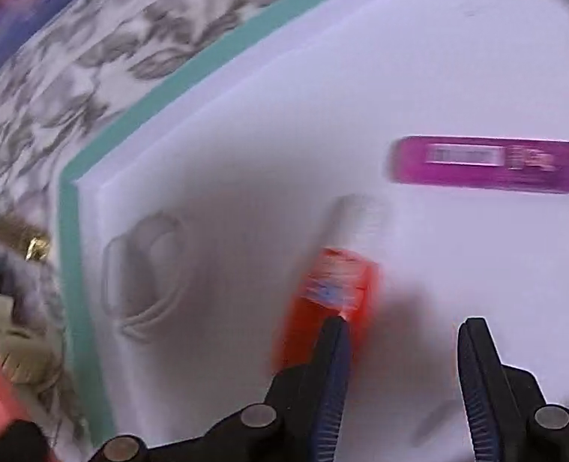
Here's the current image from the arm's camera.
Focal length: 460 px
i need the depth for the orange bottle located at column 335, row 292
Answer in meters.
0.154 meters
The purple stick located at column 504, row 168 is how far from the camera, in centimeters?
14.6 centimeters
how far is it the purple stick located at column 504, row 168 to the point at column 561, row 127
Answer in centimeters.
3.4 centimeters
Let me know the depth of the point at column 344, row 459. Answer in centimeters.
15.5 centimeters
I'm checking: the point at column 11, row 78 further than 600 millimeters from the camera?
no
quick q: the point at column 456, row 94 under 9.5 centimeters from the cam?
no
